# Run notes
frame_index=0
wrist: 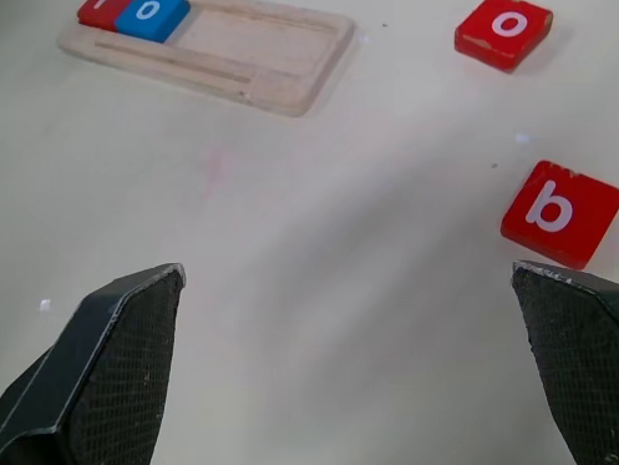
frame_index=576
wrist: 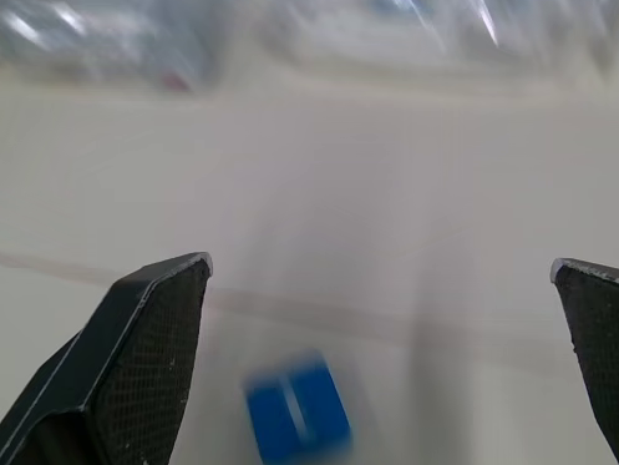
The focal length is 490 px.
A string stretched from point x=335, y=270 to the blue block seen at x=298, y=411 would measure 0.067 m.
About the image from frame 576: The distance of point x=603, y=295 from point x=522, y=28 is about 0.236 m.
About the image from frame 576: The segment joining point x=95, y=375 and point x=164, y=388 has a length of 0.018 m.
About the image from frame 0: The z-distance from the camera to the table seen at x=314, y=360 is 0.168 m.
